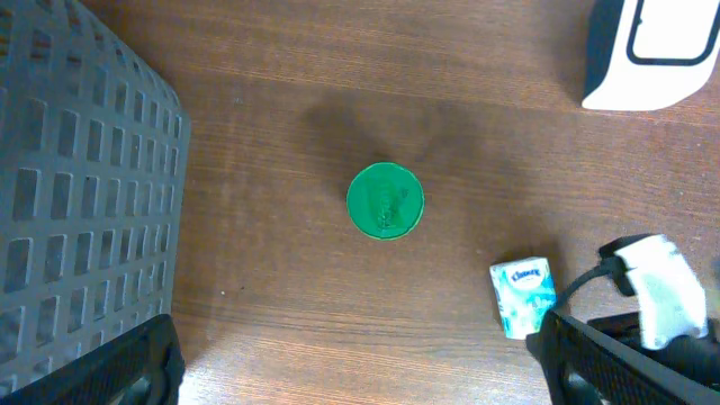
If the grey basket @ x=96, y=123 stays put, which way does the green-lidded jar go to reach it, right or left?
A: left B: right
A
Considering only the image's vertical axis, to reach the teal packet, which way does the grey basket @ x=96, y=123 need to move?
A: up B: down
B
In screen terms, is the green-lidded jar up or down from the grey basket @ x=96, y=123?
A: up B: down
B
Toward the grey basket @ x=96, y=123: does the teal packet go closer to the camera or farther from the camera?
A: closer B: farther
A
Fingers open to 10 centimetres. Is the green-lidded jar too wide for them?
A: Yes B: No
B
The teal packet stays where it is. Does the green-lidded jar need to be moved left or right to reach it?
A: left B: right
B
